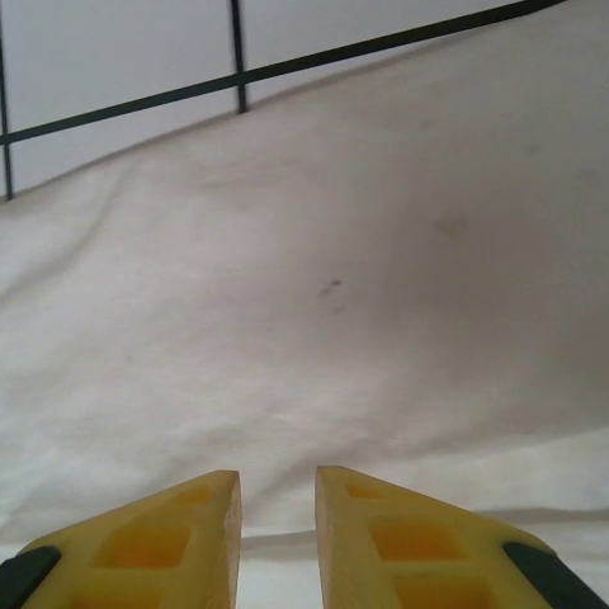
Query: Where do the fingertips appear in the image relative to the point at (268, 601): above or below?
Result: Above
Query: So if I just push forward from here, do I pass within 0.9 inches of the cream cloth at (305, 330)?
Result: Yes
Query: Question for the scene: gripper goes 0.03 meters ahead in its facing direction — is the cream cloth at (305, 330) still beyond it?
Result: Yes
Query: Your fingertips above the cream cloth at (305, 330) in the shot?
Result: No
